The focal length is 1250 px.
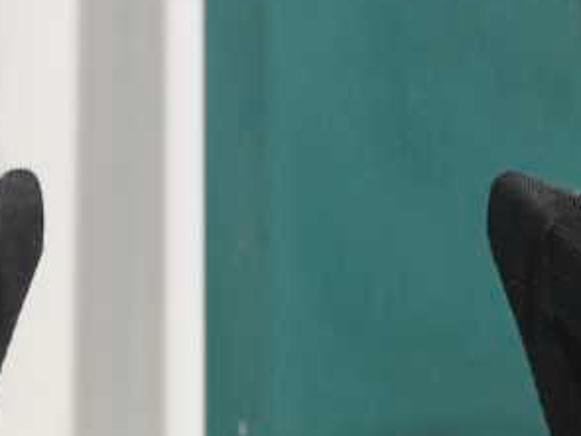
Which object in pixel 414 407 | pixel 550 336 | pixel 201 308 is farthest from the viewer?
pixel 414 407

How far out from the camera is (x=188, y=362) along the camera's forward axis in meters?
0.309

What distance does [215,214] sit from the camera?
352mm

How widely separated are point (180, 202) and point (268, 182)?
0.048 m

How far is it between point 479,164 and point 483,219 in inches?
0.61

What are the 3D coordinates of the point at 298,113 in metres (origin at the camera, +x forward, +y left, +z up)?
(0.354, -0.002, 0.029)

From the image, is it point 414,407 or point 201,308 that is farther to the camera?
point 414,407

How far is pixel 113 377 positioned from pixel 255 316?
0.043 m

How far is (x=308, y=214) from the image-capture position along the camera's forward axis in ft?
1.153

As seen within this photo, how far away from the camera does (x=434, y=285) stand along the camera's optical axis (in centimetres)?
34.8

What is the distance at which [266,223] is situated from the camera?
352 millimetres

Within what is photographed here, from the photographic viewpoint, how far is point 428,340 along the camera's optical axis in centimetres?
34.7

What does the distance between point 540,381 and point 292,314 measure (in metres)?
0.203

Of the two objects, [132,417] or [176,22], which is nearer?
[176,22]

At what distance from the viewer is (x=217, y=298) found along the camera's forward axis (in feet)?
1.150

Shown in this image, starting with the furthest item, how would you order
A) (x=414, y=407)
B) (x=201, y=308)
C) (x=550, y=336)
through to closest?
1. (x=414, y=407)
2. (x=201, y=308)
3. (x=550, y=336)

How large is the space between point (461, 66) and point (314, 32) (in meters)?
0.043

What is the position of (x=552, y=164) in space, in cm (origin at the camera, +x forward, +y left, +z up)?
(34.9, -7.2, 1.5)

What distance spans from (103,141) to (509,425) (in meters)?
0.137

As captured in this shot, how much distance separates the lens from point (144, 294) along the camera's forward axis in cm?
35.0

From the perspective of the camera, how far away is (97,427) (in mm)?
349

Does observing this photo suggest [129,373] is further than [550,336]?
Yes

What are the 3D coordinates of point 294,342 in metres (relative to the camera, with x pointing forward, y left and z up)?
(0.349, -0.001, -0.034)
